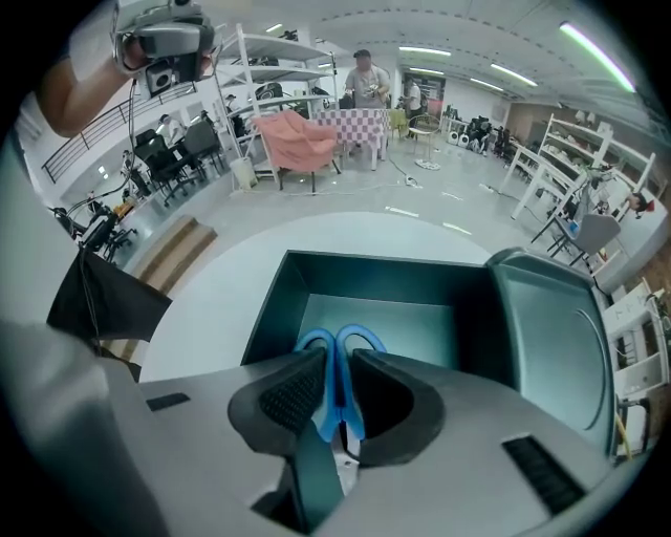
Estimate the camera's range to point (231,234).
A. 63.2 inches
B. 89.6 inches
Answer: A.
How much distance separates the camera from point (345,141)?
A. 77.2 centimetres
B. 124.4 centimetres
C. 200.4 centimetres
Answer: C.
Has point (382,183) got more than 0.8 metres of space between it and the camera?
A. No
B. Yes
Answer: B.
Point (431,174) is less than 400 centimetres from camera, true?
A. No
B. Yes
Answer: B.
